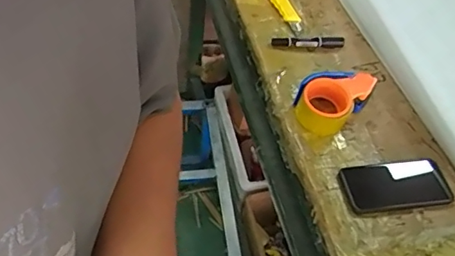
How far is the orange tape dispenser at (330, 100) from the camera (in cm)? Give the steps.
Endpoints: (364, 72), (311, 134)
Real size: about 14.0 cm
Size in the image = sqrt((364 - 311)^2 + (134 - 72)^2) = 82 px
Focal length: about 490 px
Depth = focal length * real size / size in the image = 490 * 14.0 / 82 = 83.7 cm
